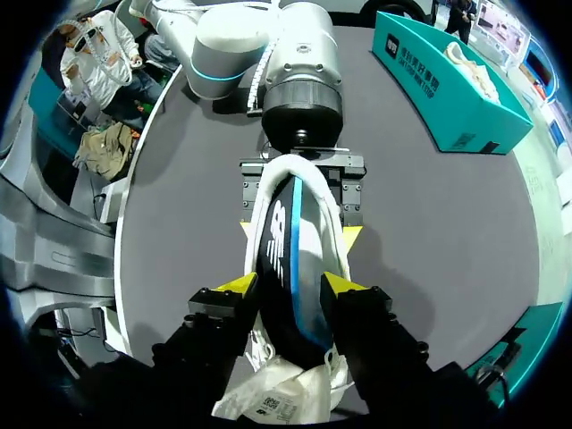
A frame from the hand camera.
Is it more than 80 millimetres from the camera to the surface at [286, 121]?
yep
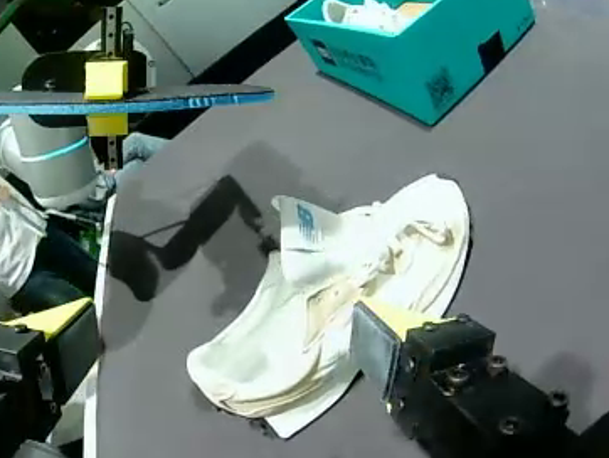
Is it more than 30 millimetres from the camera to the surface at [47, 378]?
yep
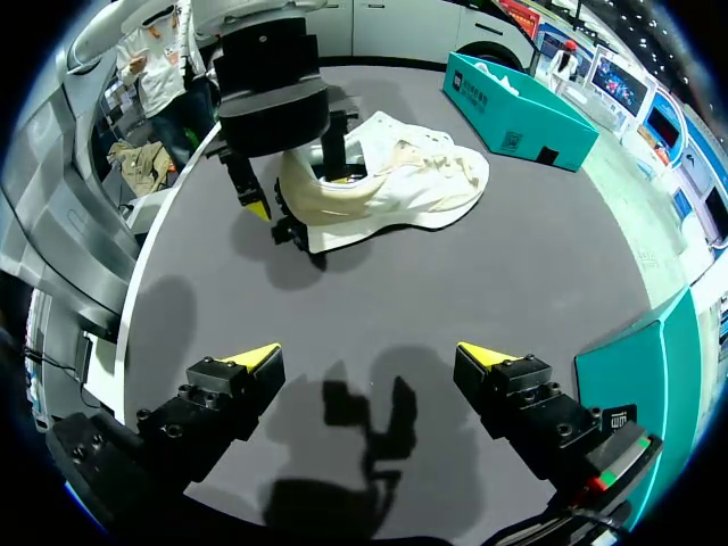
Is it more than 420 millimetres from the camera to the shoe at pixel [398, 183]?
nope
